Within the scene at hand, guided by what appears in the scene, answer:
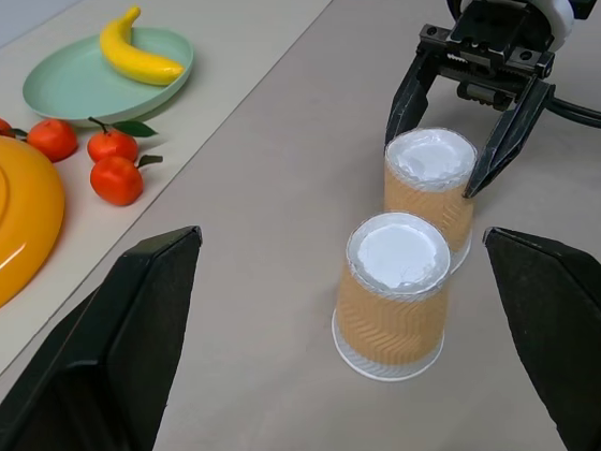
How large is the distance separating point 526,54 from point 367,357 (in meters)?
0.20

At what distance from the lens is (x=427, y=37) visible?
0.26 meters

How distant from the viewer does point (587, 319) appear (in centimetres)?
6.7

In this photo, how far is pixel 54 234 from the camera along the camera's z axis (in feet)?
1.10

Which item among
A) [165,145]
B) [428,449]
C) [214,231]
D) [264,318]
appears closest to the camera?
[428,449]

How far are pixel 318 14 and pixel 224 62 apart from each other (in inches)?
6.36

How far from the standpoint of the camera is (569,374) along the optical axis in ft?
0.24

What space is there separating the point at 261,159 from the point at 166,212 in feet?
0.32

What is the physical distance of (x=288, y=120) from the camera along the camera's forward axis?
0.42 metres

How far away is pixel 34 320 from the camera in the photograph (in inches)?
11.80

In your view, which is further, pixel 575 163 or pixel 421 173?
pixel 575 163

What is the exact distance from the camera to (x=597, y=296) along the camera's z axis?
67 millimetres

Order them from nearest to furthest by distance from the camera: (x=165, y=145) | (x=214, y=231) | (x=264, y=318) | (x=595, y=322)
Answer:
(x=595, y=322) → (x=264, y=318) → (x=214, y=231) → (x=165, y=145)

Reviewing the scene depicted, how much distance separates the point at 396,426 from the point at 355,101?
12.28 inches

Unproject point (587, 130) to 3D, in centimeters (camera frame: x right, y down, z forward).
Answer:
(25.6, -8.5, 36.9)

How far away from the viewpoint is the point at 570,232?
0.30 metres

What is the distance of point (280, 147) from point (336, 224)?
0.361 ft

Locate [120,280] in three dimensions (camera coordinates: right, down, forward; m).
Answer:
(-0.030, 0.009, 0.071)

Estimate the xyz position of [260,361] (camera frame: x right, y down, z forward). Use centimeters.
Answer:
(-2.5, 8.5, 26.6)

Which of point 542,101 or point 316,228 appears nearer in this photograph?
point 542,101

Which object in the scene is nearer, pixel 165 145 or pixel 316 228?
pixel 316 228

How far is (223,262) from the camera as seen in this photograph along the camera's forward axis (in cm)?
31.8

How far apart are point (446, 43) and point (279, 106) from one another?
0.22 metres
